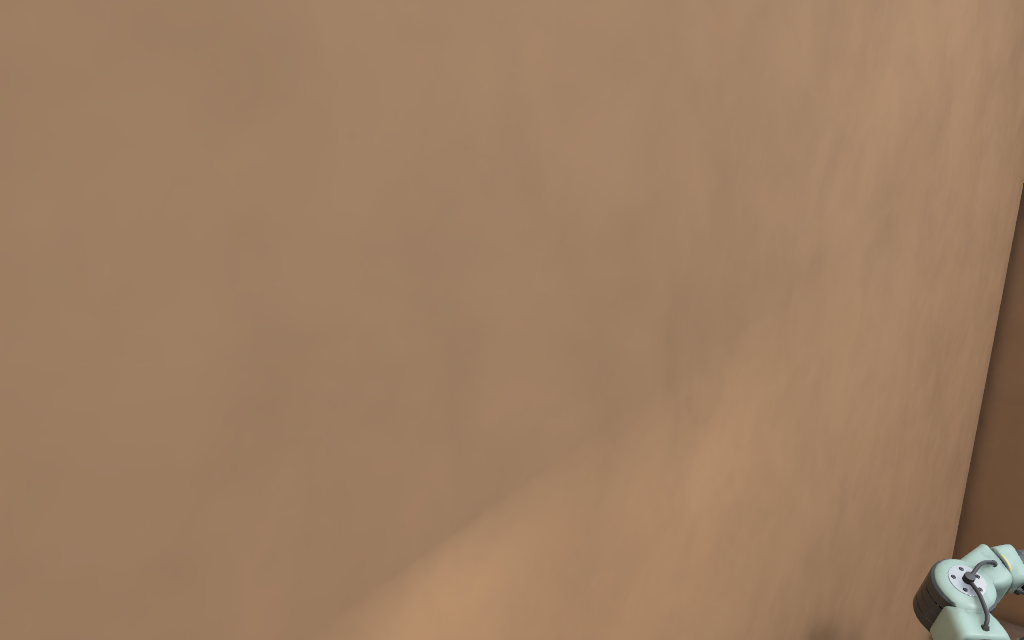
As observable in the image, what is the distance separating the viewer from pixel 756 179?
1.053m

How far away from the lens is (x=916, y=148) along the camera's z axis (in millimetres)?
1522

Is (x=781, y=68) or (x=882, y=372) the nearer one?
(x=781, y=68)

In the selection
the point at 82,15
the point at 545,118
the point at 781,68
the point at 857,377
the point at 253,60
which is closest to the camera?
the point at 82,15

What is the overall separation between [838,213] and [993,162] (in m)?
0.909

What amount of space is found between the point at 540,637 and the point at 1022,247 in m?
1.920

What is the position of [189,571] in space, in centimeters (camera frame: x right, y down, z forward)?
(-17.7, 13.8, 53.7)

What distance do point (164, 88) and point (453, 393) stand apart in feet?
1.005

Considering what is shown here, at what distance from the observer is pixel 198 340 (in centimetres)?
51.3

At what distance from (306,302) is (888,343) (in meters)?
1.274

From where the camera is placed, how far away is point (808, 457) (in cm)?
138.1

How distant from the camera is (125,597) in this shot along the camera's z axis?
507mm

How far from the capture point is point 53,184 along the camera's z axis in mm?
435

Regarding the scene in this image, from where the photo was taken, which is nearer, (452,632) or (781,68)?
(452,632)

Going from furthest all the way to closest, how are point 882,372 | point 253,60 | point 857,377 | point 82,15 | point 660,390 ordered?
point 882,372 > point 857,377 > point 660,390 > point 253,60 > point 82,15

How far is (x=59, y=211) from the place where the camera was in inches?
17.32

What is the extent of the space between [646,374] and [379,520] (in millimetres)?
359

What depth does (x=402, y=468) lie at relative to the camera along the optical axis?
2.189 ft

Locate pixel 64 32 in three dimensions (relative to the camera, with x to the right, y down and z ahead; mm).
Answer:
(-195, -125, 426)

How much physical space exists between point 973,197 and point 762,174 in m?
1.051

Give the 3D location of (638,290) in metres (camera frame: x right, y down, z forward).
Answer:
(0.115, -0.027, 0.888)

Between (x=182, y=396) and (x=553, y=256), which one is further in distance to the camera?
(x=553, y=256)

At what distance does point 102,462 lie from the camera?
1.579 feet
